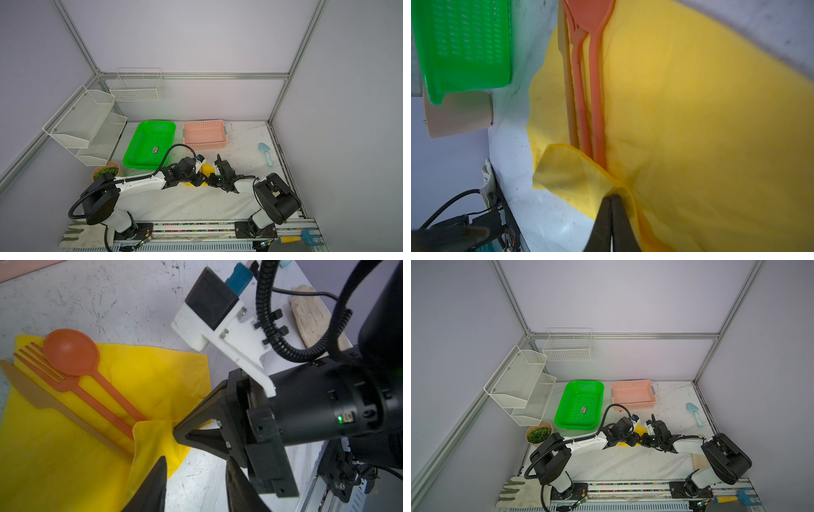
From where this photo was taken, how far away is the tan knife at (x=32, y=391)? 5.2 inches
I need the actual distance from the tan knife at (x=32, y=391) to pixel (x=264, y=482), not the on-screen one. 8.3 inches
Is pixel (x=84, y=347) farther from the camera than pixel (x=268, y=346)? Yes
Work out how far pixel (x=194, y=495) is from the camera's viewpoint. 6.5 inches
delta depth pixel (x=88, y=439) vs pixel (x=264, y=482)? 1.7 inches
